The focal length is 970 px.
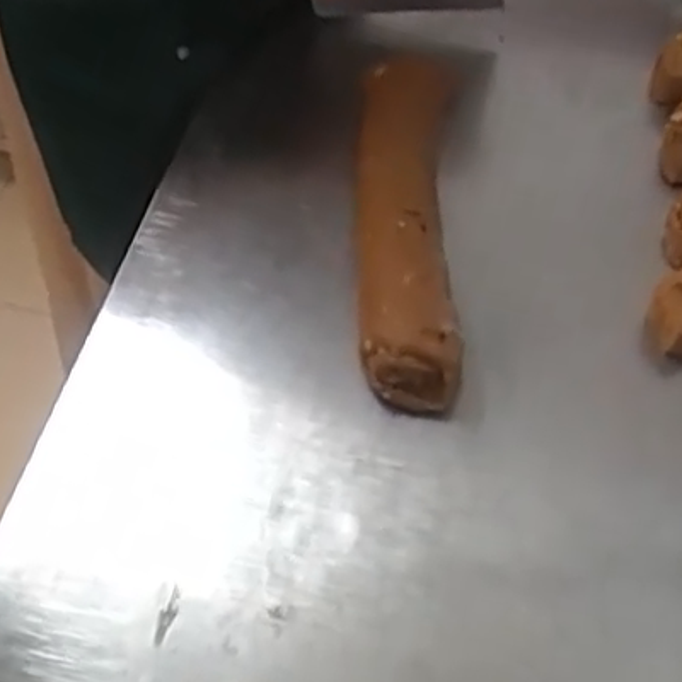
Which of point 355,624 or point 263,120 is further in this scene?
point 263,120

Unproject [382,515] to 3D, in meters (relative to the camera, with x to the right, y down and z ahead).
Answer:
(0.024, 0.096, 0.551)

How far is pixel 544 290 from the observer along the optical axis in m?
0.85

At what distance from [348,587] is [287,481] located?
0.07m

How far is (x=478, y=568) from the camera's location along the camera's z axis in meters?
0.54

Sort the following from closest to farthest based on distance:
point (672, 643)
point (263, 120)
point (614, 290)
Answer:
1. point (672, 643)
2. point (263, 120)
3. point (614, 290)

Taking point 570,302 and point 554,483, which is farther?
point 570,302

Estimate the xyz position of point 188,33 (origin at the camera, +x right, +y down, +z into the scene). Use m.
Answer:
(-0.105, -0.213, 0.657)

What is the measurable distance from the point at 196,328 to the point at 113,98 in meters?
0.23

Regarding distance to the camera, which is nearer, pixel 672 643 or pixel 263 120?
pixel 672 643

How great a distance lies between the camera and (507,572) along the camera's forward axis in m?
0.54

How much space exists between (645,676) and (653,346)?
0.635ft

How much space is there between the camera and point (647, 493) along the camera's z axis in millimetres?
558

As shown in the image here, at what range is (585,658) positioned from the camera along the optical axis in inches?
20.31

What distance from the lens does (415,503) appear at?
0.55 meters

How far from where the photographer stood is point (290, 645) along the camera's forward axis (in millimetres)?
524

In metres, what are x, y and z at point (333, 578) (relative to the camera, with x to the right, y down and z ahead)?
(-0.003, 0.127, 0.539)

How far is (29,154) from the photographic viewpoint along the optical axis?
911 millimetres

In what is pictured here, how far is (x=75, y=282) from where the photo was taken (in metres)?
1.02

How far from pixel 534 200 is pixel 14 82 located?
45.4 cm

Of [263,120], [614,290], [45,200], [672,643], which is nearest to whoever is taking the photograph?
[672,643]

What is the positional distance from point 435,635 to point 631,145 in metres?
0.41

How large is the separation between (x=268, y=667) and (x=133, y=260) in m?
0.28
